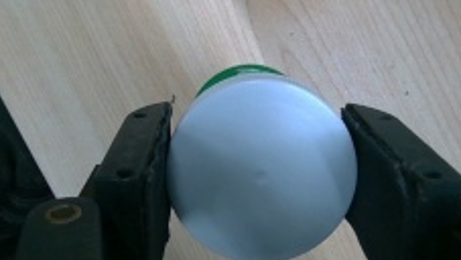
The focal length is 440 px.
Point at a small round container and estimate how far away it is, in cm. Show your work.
Position in the image: (260, 181)
Edges: (183, 116), (337, 224)
Size in pixels = sqrt((337 - 183)**2 + (224 - 116)**2) = 188 px
True size ~ 3.7 cm
Distance from the camera = focal length * true size / size in pixels = 440 * 3.7 / 188 = 8.7 cm
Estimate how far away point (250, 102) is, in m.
0.085
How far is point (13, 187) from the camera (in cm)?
31.7
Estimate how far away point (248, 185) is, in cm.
8.5
